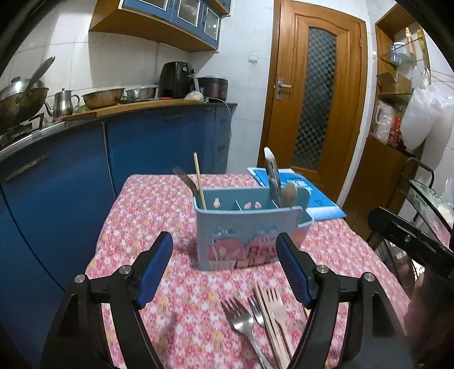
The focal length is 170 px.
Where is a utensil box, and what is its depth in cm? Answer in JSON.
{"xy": [240, 224], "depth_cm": 21.6}
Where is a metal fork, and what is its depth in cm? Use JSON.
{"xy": [240, 319], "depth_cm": 16.7}
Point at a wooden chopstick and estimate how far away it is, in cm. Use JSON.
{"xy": [202, 196], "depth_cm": 24.7}
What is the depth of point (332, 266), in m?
0.258
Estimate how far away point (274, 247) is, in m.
0.249
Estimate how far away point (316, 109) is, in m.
1.185
